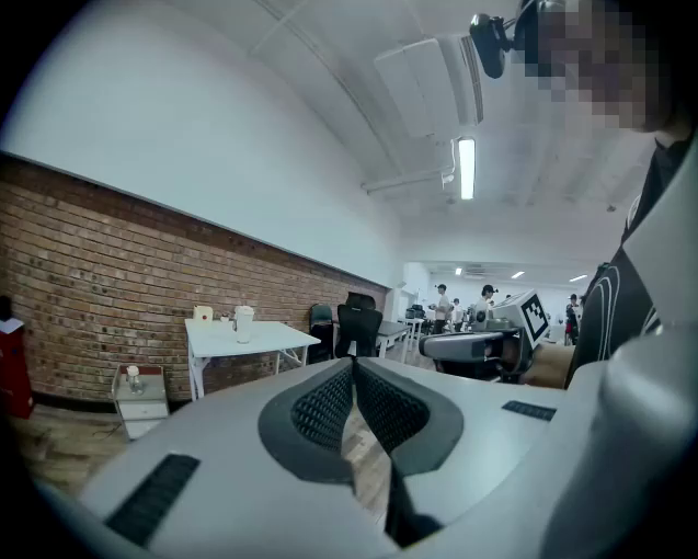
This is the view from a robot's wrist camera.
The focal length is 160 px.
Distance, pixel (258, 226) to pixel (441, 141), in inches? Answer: 93 in
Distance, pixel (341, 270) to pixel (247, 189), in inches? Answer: 53 in
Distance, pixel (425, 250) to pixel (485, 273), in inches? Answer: 99 in
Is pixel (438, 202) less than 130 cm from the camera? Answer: no
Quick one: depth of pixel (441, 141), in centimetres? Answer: 158 cm
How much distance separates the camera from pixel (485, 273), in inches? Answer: 159 in
